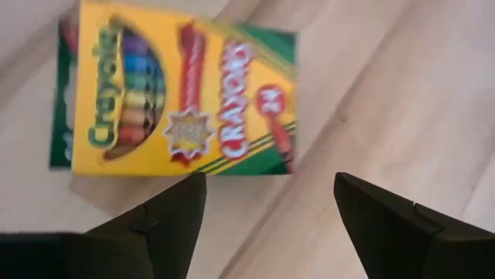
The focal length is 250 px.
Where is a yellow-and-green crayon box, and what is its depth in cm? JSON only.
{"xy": [186, 99], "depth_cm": 10.9}
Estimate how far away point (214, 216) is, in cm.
13.9
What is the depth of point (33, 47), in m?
0.117
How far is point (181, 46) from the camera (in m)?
0.109
